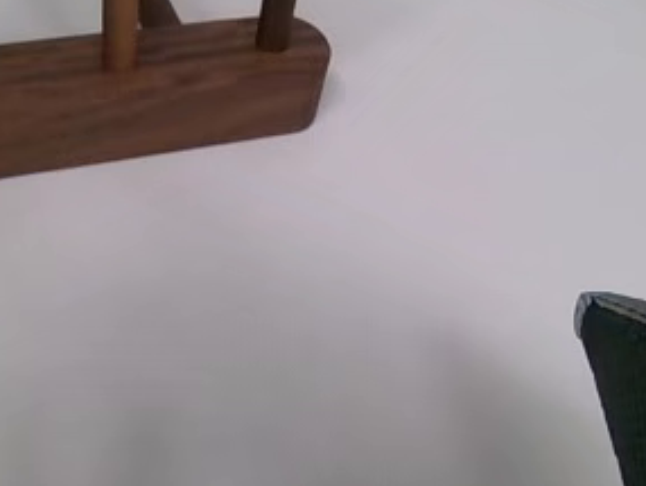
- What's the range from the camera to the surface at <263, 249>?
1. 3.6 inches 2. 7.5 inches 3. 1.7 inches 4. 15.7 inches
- 2
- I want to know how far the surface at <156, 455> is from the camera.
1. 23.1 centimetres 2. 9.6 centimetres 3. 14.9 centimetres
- 3
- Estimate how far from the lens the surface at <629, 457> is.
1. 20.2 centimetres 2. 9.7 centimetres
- 2
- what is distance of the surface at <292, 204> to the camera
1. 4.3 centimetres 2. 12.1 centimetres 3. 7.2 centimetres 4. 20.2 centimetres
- 4
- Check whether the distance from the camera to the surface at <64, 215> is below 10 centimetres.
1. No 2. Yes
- 1
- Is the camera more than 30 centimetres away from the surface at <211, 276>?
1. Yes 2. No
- 2
